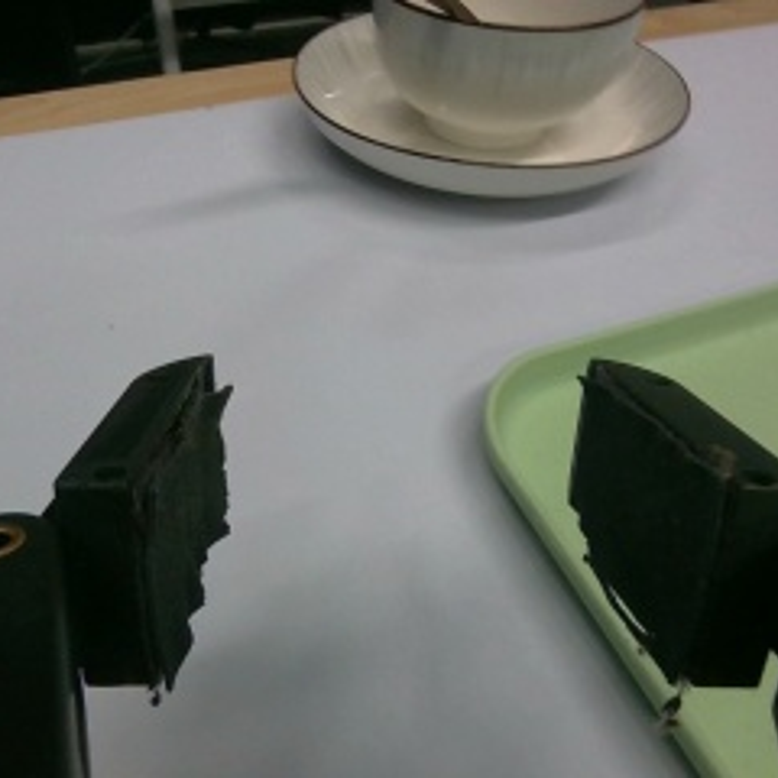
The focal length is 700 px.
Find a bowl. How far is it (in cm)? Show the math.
Position in the image: (504, 72)
Edge pixels: (387, 74), (620, 74)
Span in pixels = 620 - 387 = 233 px
Physical span ≈ 9.5 cm
Depth = focal length * physical span / span in pixels = 700 * 9.5 / 233 = 28.5 cm
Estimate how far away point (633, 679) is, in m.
0.155
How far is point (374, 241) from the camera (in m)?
0.282
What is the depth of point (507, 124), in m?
0.292
